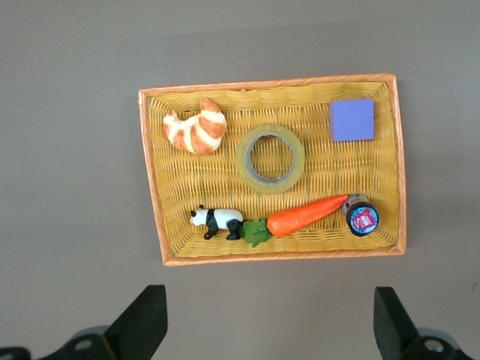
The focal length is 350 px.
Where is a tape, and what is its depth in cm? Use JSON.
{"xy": [270, 186], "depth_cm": 57.2}
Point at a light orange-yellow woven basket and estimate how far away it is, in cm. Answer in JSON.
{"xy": [185, 180], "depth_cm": 61.2}
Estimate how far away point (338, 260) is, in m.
0.636
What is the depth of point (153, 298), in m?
0.138
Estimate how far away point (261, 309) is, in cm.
65.1
